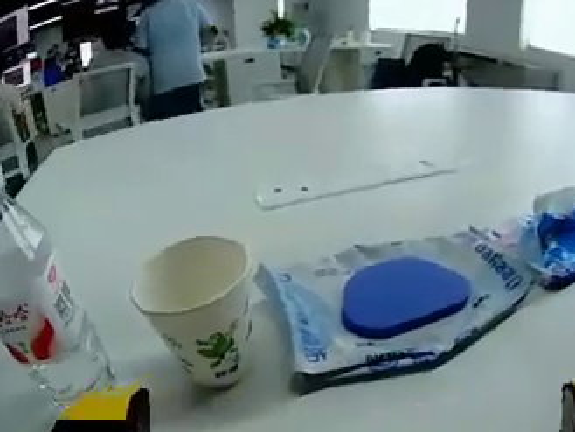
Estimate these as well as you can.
(1) What's the distance from my viewpoint to point column 518, row 60 in inches?
Solution: around 83.0 inches
(2) Is point column 542, row 137 located more distant from the camera compared to point column 114, row 368? True or false?
Solution: true
(3) Which is farther from the spot the photo was taken from, point column 546, row 63 or point column 471, row 118?
Solution: point column 546, row 63
(4) Depth estimate for point column 498, row 111, please. Measure in inches.
Solution: around 33.5 inches
